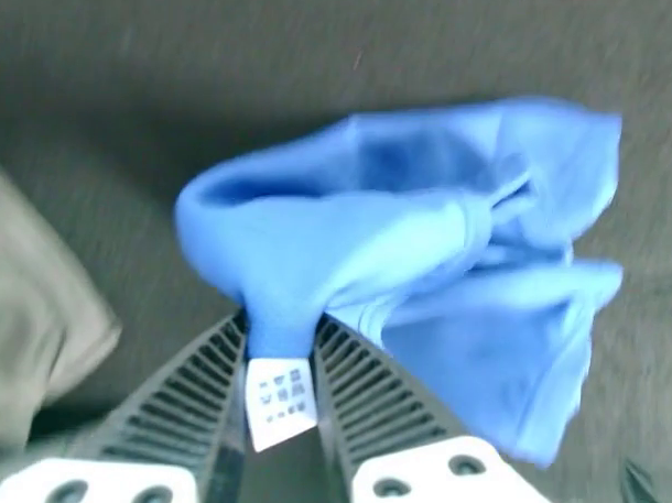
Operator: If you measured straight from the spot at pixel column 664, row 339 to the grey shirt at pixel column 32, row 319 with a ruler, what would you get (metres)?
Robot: Around 0.320m, point to point.
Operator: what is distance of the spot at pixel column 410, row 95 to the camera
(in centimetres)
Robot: Somewhere near 25.3cm.
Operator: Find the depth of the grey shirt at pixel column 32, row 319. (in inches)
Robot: Estimated at 9.6in.
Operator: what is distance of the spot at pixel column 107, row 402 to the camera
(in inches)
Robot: That's 9.9in.
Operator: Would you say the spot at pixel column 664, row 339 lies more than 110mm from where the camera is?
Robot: Yes
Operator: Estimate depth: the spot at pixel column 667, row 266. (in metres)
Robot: Maybe 0.262m.
